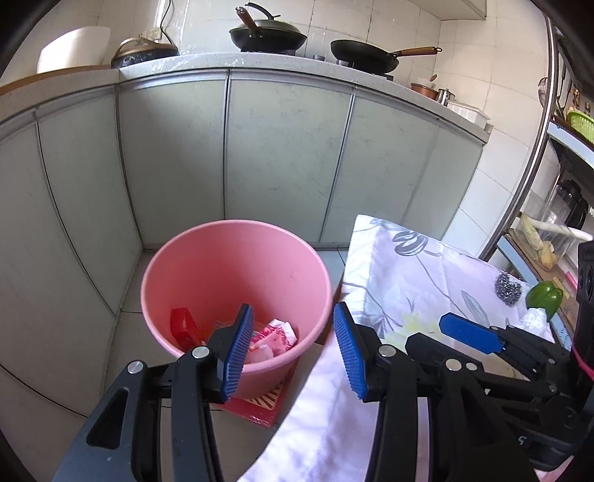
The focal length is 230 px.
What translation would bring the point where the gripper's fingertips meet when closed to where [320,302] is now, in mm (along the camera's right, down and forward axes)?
(30, 26, 139)

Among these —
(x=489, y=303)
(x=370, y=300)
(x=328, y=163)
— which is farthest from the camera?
(x=328, y=163)

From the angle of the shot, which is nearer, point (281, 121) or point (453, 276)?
point (453, 276)

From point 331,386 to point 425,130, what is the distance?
36.69 inches

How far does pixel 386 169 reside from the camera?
0.811 m

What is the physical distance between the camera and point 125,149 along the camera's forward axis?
1.827 ft

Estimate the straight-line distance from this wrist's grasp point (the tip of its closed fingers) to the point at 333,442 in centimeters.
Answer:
12.2

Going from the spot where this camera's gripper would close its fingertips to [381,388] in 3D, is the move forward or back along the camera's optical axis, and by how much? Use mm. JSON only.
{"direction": "back", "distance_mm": 67}

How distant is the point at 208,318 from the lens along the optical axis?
0.367 meters

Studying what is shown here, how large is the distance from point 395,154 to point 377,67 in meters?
0.421

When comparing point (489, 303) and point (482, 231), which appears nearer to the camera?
point (489, 303)

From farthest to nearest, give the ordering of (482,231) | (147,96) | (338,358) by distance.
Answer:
(482,231), (147,96), (338,358)

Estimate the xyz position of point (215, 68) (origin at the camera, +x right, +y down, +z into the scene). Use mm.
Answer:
(-232, -531, 475)

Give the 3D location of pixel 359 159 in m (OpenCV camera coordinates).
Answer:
(0.233, -0.338, 0.765)

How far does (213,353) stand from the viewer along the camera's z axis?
8.0 centimetres

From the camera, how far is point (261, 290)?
1.303 ft

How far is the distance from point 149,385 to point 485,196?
1.302 m

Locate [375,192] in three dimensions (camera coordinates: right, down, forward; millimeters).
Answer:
(330, -245, 876)

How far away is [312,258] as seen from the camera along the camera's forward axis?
0.987ft

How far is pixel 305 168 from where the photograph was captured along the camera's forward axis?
29.91 inches

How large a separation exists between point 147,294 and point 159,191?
2.104ft

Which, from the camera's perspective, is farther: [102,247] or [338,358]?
[102,247]

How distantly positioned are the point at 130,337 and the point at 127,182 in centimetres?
54.1

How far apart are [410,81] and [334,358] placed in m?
1.557

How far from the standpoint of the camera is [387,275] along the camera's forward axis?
0.304 meters

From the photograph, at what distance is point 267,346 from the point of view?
30.7cm

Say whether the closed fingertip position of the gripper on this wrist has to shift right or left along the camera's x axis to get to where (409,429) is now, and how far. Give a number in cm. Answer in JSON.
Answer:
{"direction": "right", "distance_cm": 3.1}
